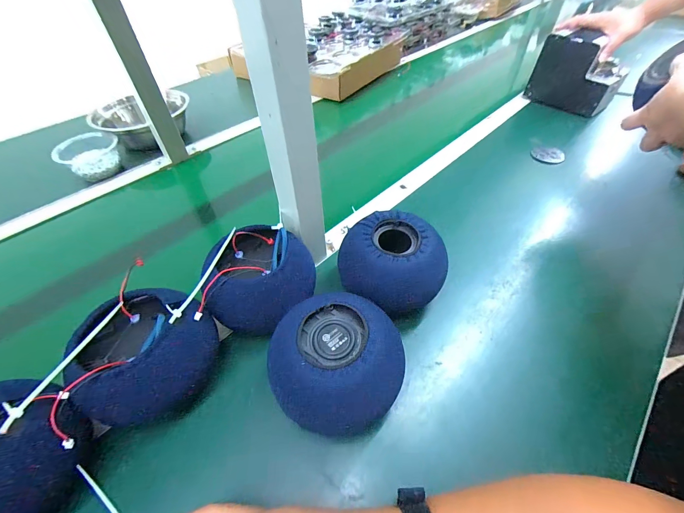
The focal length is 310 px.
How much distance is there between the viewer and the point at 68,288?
1.473 ft

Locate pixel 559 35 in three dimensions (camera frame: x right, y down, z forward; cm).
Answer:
(50.3, -50.9, 71.1)

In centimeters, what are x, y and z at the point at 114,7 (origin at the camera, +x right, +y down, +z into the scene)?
(-34.3, -37.7, 46.6)

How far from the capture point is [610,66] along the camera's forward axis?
2.341ft

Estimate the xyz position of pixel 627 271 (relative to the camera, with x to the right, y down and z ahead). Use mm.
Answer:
(767, 40, 829)

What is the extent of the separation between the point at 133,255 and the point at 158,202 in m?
0.121

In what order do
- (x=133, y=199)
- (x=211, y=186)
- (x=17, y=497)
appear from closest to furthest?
(x=17, y=497)
(x=133, y=199)
(x=211, y=186)

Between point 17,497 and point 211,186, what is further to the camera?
point 211,186

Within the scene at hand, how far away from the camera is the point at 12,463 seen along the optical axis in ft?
0.855

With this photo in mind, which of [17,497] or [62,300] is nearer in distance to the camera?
[17,497]

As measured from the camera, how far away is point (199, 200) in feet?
2.437

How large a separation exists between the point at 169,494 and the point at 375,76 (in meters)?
1.031

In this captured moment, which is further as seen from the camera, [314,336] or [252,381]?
[252,381]

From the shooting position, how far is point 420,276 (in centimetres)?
36.1

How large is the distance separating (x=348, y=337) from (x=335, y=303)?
0.121 ft

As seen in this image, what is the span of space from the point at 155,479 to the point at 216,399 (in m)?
0.084

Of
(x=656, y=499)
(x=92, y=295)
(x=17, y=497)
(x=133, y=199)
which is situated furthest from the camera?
(x=133, y=199)

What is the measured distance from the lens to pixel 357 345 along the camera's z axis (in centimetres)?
28.7

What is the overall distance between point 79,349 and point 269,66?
0.984 ft

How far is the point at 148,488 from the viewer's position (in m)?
0.293

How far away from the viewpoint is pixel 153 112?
1.854ft

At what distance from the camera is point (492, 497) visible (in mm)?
232

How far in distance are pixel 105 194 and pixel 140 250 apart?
0.438ft
